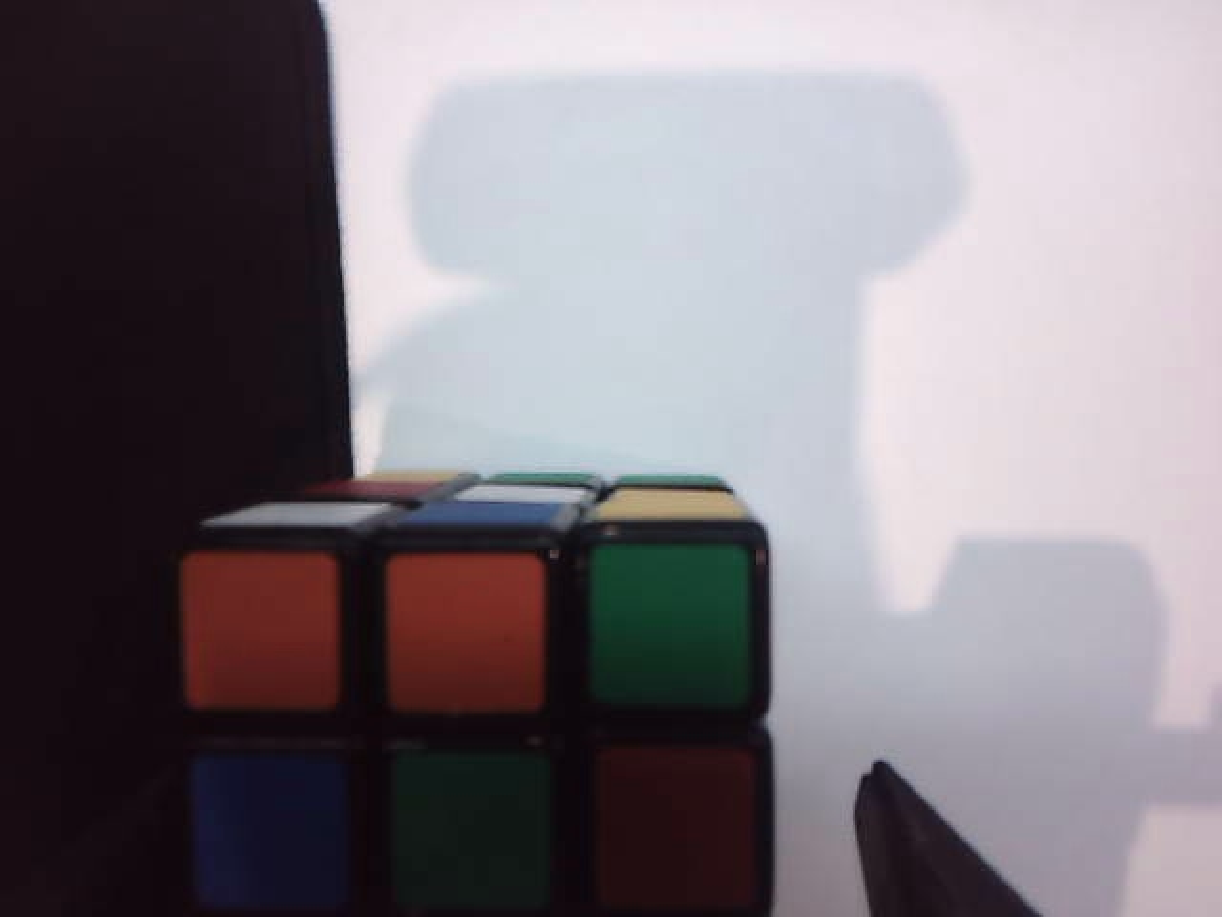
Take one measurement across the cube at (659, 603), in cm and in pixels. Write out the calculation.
True size ~ 1.8 cm
Edges: (579, 603), (768, 603)
Size in pixels = 768 - 579 = 189 px
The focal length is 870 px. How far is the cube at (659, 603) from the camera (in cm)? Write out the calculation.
Depth = focal length * true size / size in pixels = 870 * 1.8 / 189 = 8.3 cm
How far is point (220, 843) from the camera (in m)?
0.085
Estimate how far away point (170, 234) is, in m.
0.135
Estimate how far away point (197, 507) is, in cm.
13.8
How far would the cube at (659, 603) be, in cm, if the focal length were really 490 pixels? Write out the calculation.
Depth = focal length * true size / size in pixels = 490 * 1.8 / 189 = 4.7 cm
